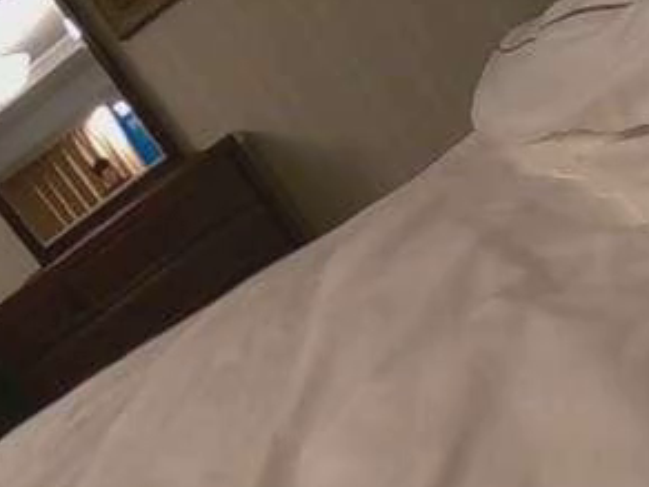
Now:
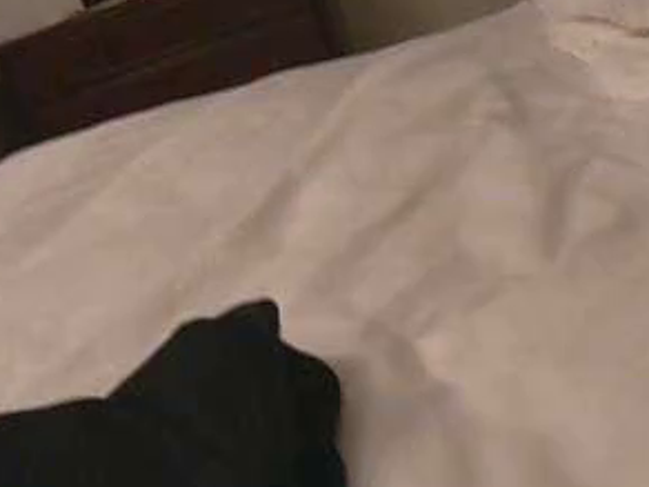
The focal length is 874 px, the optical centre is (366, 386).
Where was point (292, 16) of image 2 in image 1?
[242, 215]
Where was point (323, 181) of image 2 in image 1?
[324, 440]
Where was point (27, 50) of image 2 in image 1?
out of view
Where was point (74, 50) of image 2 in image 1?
[41, 310]
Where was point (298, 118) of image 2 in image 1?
[273, 339]
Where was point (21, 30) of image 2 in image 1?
out of view
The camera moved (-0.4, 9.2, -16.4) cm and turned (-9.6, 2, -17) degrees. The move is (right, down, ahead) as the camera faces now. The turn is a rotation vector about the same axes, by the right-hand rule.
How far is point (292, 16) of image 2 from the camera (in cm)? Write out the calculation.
Same point in image 1: (242, 215)
Lens distortion: small
Without the rotation = (242, 215) rotated by (9.6, -2, 17) degrees = (285, 21)
Shift in x = 285 - 292 = -7 px, too small to triangulate
Estimated depth ~ 282.3 cm
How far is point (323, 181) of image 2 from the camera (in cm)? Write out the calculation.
Same point in image 1: (324, 440)
Lens distortion: small
Without the rotation = (324, 440) rotated by (9.6, -2, 17) degrees = (301, 276)
Shift in y = 276 - 181 = 95 px
Pixels from centre = 276 - 386 = -110 px
Depth = (focal length * move down - pixels from centre * move ahead) / shift = (874 * 9.2 - (-110) * (-16.4)) / 95 = (8040.8 - 1804) / 95 = 6236.8 / 95 = 65.7 cm
